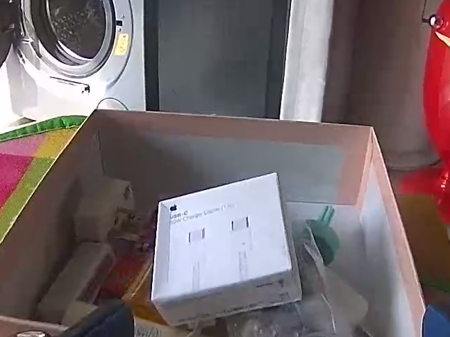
(1) Can I get the width of the box at (x=225, y=259)? [centimetres] A rough figure will do.
Solution: 7 cm
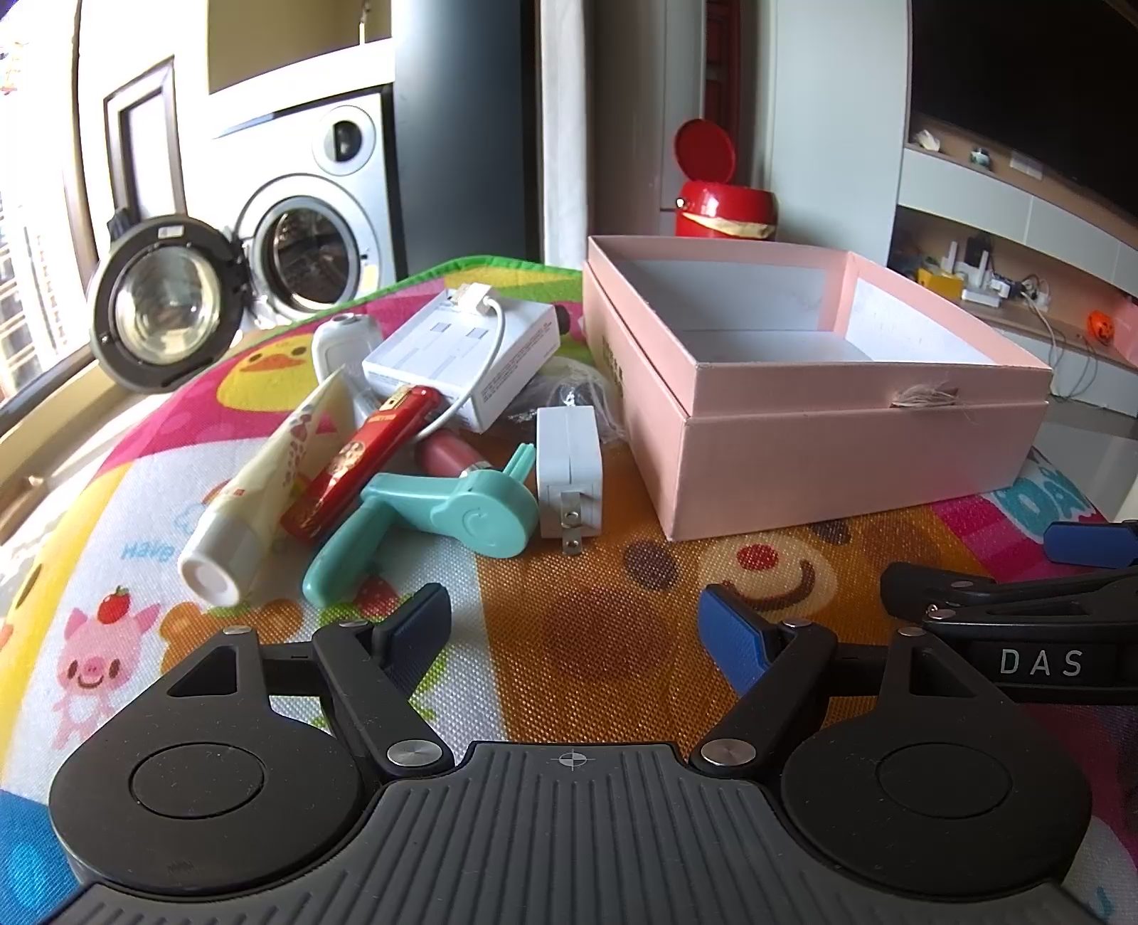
(2) Can I get the width of the white adapter at (x=570, y=479)? [centimetres] A rough figure will do.
Solution: 2 cm
